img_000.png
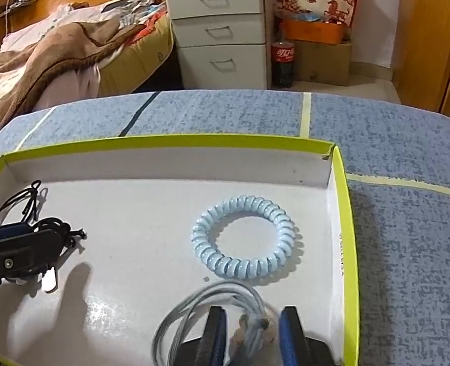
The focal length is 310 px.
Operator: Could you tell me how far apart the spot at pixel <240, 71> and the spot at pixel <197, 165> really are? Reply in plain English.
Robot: From the spot at pixel <240, 71> to the spot at pixel <197, 165> it is 115.7 centimetres.
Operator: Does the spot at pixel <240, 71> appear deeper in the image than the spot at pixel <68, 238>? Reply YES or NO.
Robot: YES
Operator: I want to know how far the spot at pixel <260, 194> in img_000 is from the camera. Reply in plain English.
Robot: Judging by eye, the spot at pixel <260, 194> in img_000 is 18.3 centimetres from the camera.
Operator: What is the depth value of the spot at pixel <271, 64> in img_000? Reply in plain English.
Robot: The spot at pixel <271, 64> in img_000 lies at roughly 131.2 centimetres from the camera.
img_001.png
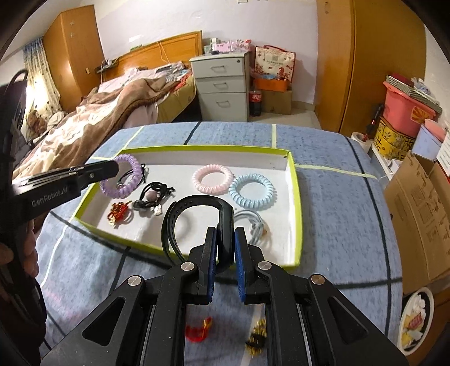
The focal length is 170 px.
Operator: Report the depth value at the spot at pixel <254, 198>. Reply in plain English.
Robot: The distance from the camera to the spot at pixel <254, 198> is 20.1 centimetres.
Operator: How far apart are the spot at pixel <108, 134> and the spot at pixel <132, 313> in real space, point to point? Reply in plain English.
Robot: As the crow flies, the spot at pixel <108, 134> to the spot at pixel <132, 313> is 73.0 centimetres.
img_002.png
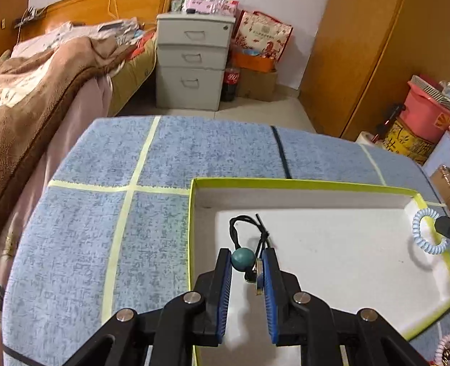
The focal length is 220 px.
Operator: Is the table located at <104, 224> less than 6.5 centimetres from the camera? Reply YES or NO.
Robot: NO
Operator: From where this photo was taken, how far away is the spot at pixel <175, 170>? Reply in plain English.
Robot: The spot at pixel <175, 170> is at a depth of 21.3 centimetres.
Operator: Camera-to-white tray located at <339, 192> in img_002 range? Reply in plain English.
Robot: The camera is separated from the white tray located at <339, 192> in img_002 by 19.1 centimetres.
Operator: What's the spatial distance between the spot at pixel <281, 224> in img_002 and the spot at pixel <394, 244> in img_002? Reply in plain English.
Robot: Straight-line distance, the spot at pixel <281, 224> in img_002 to the spot at pixel <394, 244> in img_002: 13.6 centimetres.
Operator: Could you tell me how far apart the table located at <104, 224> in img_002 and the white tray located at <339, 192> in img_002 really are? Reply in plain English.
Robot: The actual distance between the table located at <104, 224> in img_002 and the white tray located at <339, 192> in img_002 is close to 21.2 centimetres.
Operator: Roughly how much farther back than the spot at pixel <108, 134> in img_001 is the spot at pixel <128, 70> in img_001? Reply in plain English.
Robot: Relative to the spot at pixel <108, 134> in img_001, the spot at pixel <128, 70> in img_001 is further back by 84.2 centimetres.
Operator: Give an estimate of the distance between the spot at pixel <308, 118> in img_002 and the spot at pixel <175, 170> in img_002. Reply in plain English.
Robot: Between the spot at pixel <308, 118> in img_002 and the spot at pixel <175, 170> in img_002, the distance is 142.5 centimetres.
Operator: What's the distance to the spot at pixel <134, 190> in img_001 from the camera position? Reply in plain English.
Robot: The camera sees the spot at pixel <134, 190> in img_001 at a depth of 23.3 centimetres.
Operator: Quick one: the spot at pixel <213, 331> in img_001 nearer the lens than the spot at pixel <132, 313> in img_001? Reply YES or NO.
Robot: NO
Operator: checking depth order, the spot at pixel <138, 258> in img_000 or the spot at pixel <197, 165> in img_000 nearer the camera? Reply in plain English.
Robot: In the depth comparison of the spot at pixel <138, 258> in img_000 and the spot at pixel <197, 165> in img_000, the closer one is the spot at pixel <138, 258> in img_000.
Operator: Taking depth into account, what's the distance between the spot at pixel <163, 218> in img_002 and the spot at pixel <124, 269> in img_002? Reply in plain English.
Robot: Between the spot at pixel <163, 218> in img_002 and the spot at pixel <124, 269> in img_002, the distance is 5.3 centimetres.
